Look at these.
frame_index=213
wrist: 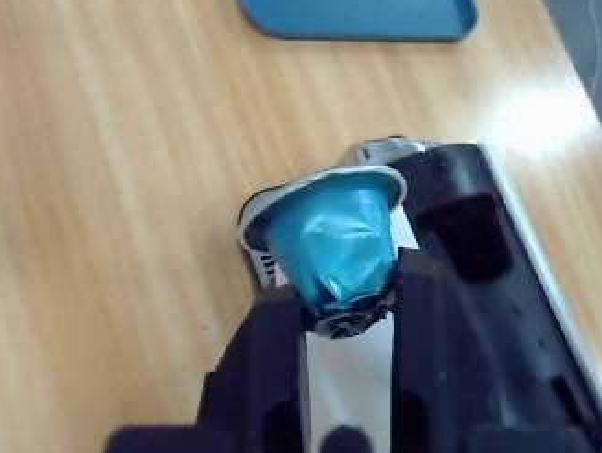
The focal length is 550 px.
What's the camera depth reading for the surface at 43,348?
About 36.2 cm
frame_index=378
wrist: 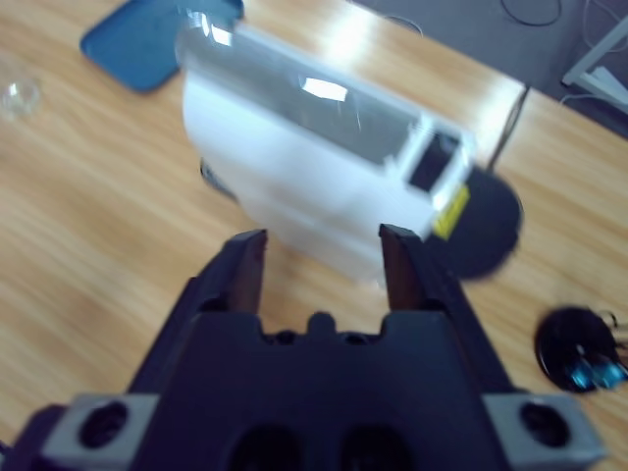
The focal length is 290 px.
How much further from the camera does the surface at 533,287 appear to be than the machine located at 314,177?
About 19.0 cm
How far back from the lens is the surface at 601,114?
About 137.0 cm
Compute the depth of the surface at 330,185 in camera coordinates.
About 19.5 cm
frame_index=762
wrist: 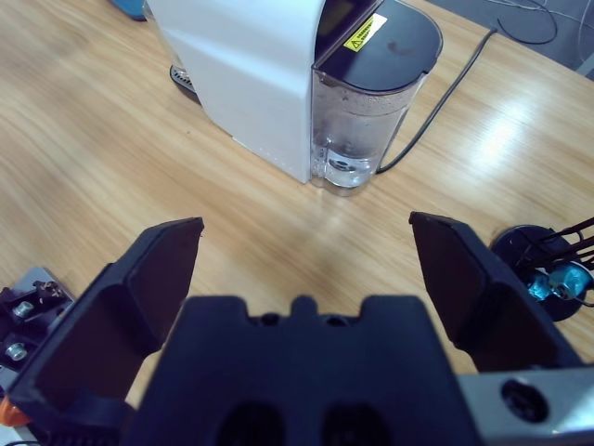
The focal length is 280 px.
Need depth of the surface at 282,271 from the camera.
About 31.8 cm
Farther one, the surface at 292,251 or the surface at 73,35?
The surface at 73,35
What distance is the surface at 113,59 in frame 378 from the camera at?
About 44.3 cm
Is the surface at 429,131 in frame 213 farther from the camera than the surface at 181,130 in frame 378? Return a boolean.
True
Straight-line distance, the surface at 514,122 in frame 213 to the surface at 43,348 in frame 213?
About 45.0 cm
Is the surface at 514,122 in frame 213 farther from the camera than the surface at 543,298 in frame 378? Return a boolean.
True
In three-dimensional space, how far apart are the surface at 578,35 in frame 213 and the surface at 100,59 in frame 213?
About 171.5 cm
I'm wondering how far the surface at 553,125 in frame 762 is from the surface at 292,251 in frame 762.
About 41.2 cm
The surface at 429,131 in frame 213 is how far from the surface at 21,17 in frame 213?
About 33.6 cm
